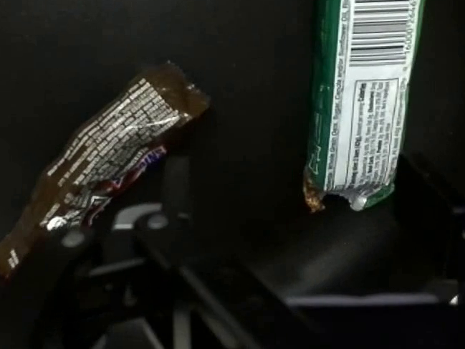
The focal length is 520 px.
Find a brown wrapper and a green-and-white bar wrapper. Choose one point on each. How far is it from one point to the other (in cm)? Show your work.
Brown wrapper: at (101, 161), depth: about 20.2 cm
Green-and-white bar wrapper: at (370, 68), depth: about 21.1 cm
Offset in the image plane: about 11.3 cm
Depth offset = 21.1 - 20.2 = 0.9 cm
Total distance = sqrt(offset in the image plane^2 + depth offset^2) = sqrt(11.3^2 + 0.9^2) = 11.3 cm
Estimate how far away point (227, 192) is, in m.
0.256
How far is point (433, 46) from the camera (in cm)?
23.6
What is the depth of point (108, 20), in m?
0.217
